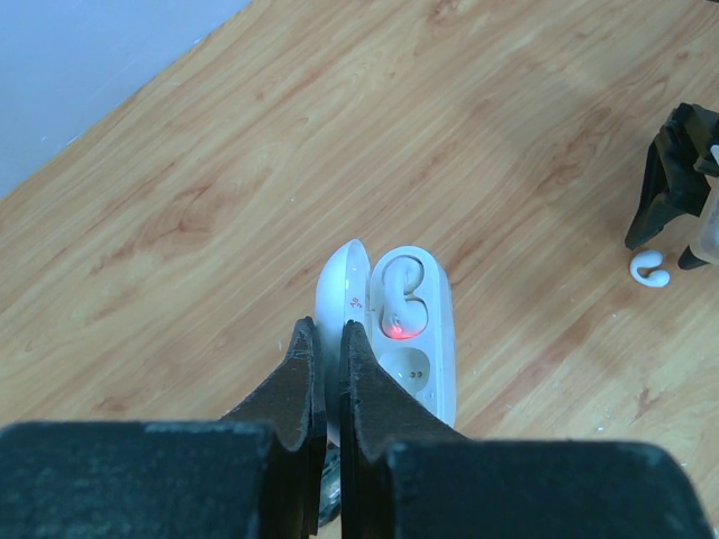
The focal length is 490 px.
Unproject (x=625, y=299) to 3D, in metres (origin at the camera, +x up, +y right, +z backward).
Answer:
(-0.022, 0.197, -0.367)

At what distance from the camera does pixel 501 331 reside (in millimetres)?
369

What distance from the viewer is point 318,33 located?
18.40 inches

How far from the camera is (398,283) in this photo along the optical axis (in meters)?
0.147

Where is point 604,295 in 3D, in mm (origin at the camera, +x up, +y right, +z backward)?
(-20, 183, -369)

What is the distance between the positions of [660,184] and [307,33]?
0.335 meters

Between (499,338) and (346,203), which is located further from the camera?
(346,203)

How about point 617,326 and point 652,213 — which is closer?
point 652,213

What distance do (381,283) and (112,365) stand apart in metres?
0.330

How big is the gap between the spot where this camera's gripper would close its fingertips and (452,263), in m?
0.254

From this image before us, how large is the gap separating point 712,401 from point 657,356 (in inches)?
1.72

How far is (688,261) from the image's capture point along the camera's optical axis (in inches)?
13.67

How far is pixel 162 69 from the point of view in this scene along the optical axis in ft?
1.553

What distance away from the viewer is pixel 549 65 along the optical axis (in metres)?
0.432

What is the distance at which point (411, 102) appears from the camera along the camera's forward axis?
1.427 ft

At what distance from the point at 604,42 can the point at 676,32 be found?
2.34 inches

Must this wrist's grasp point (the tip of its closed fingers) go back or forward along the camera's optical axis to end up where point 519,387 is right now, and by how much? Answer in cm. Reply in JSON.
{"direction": "forward", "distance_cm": 20.7}

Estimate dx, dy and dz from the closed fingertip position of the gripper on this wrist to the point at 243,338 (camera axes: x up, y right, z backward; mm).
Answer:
(-37, -86, -238)

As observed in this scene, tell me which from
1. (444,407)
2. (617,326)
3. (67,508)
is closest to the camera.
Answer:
(67,508)

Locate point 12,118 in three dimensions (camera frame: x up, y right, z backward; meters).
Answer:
(0.131, -0.301, -0.406)

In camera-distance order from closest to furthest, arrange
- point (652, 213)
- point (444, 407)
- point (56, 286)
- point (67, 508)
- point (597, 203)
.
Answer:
point (67, 508) → point (444, 407) → point (652, 213) → point (597, 203) → point (56, 286)

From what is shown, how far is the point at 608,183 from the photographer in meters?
0.395

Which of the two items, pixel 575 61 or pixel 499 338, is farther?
pixel 575 61

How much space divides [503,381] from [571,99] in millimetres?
246

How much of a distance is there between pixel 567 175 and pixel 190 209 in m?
0.321

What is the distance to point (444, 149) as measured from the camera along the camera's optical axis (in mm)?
418

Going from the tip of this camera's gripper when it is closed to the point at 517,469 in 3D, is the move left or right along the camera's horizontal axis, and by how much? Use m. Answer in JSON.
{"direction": "right", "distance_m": 0.019}
